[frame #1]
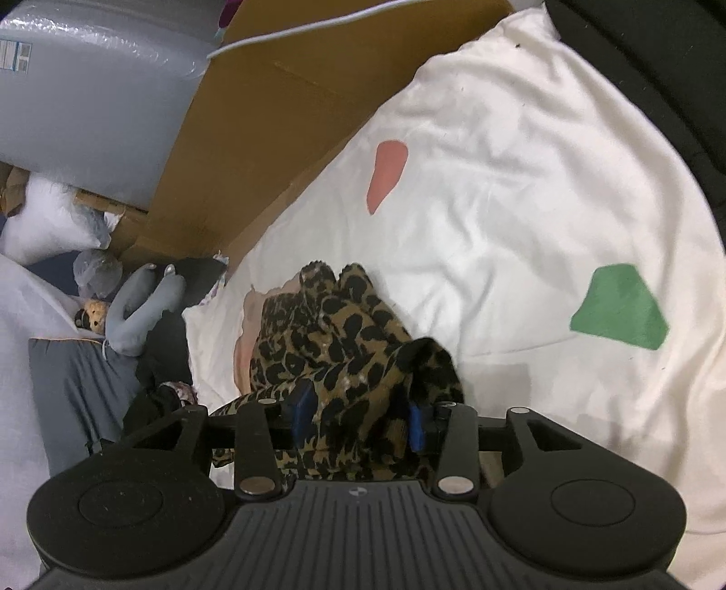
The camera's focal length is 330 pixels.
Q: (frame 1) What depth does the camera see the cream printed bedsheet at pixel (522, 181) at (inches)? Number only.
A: 7.3
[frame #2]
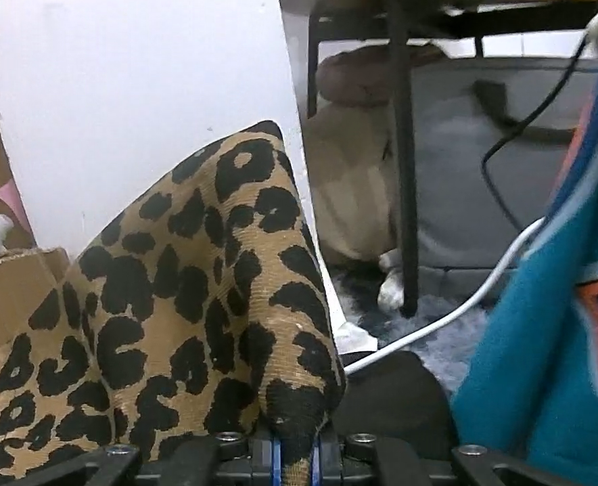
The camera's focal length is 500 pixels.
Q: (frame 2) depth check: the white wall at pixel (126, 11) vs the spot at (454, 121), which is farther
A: spot at (454, 121)
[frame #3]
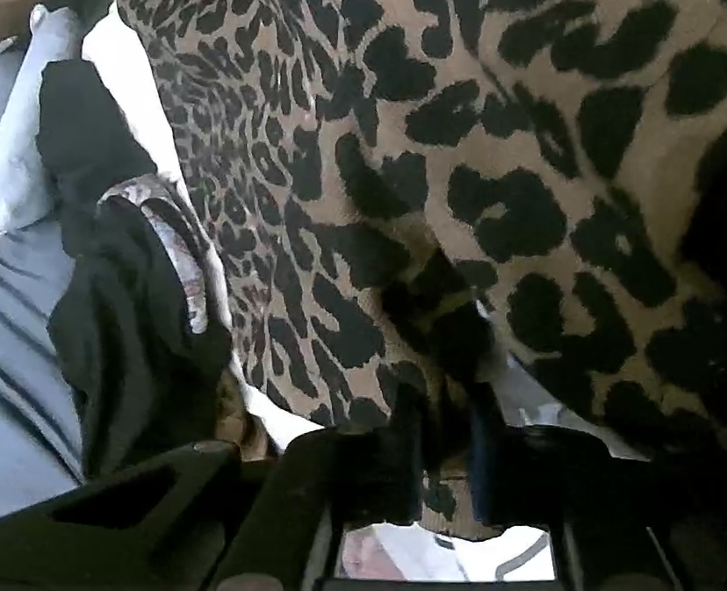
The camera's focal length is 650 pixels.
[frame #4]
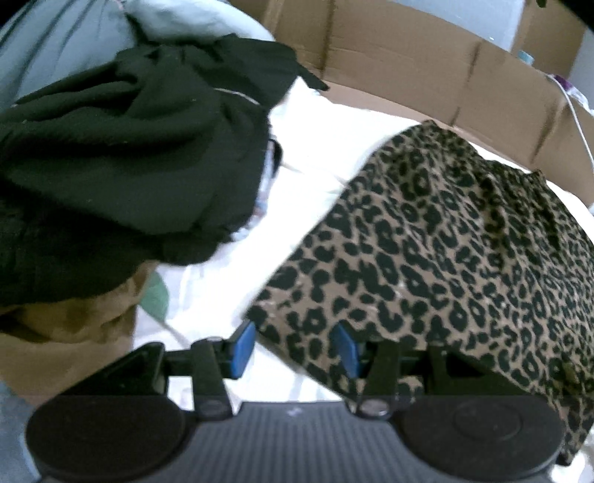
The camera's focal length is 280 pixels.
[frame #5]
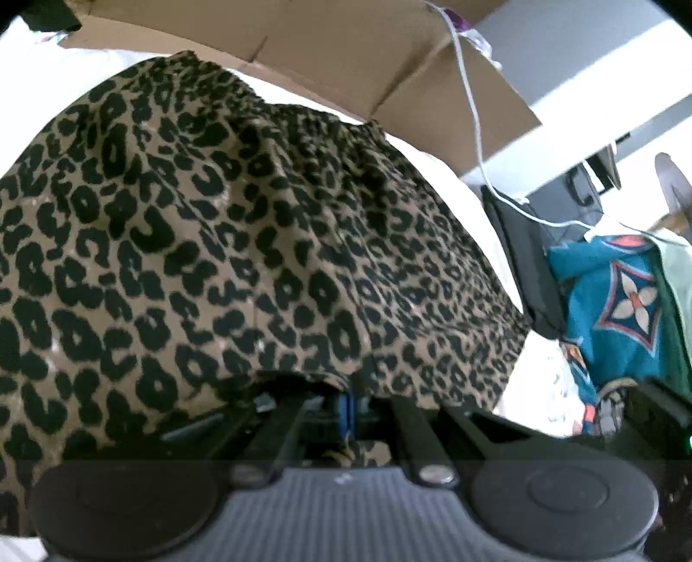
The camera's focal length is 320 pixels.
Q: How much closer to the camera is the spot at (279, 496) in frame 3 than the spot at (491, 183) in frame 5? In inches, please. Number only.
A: 18.8
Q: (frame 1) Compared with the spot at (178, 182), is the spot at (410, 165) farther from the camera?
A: no
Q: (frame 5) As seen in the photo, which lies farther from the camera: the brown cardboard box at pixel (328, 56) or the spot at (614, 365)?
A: spot at (614, 365)
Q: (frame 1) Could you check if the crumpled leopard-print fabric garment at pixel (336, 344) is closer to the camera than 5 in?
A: no
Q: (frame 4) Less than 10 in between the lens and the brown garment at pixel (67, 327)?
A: yes
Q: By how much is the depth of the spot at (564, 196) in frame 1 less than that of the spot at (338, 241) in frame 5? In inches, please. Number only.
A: 3.1
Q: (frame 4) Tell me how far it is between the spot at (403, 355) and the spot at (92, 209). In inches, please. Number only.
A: 5.4
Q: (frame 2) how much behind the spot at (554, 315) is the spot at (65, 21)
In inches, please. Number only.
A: 3.7
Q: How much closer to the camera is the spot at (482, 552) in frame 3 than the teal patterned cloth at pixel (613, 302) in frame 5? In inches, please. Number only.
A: 12.8
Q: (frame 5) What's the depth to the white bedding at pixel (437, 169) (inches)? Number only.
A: 18.2
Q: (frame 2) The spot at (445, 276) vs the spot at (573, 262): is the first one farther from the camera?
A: yes
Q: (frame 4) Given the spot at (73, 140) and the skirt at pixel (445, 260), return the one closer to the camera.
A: spot at (73, 140)
